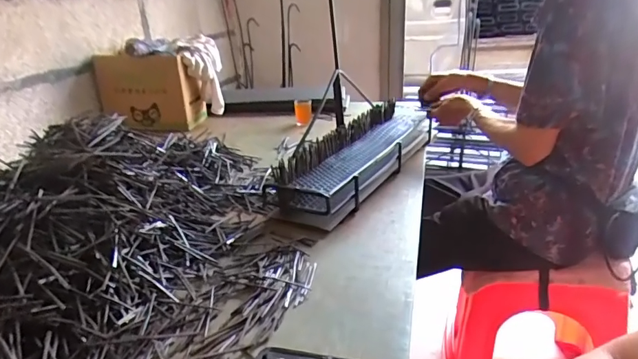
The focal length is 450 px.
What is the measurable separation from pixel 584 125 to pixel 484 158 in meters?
1.890

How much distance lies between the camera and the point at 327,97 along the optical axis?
1505 mm

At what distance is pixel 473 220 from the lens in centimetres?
93.4

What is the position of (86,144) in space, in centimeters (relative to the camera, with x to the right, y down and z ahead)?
(-36.7, -5.5, 71.3)

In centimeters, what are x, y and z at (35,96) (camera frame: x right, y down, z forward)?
(-81.4, -23.8, 129.9)

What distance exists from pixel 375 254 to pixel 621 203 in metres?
0.510

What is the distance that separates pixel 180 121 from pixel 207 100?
0.401 feet

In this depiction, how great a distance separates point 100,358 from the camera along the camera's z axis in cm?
53.0

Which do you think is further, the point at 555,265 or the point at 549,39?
the point at 555,265

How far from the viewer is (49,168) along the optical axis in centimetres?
69.2

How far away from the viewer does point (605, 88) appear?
0.771 meters

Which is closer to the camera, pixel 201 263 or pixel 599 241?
pixel 201 263

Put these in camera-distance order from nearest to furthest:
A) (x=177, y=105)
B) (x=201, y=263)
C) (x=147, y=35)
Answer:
(x=201, y=263) → (x=177, y=105) → (x=147, y=35)

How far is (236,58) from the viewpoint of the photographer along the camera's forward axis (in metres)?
2.503

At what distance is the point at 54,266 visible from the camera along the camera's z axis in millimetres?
587

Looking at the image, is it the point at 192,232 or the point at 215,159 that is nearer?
the point at 192,232

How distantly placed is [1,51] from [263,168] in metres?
0.763

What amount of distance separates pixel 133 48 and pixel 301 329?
1.159 metres

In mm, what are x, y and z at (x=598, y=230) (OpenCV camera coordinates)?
(545, 99, 863)

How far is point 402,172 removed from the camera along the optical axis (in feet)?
3.498

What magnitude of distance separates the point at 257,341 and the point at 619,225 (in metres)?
0.741

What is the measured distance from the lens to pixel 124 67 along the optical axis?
1432 millimetres

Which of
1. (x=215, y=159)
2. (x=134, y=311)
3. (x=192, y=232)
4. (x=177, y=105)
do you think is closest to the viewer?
(x=134, y=311)
